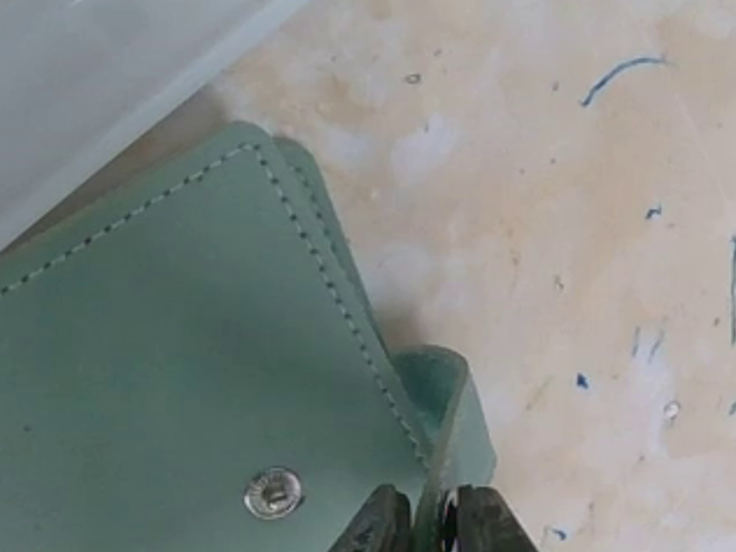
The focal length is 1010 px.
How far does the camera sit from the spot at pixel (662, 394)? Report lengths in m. 0.205
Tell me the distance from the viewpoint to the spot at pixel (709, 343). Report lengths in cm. 20.6
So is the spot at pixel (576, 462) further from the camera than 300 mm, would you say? no
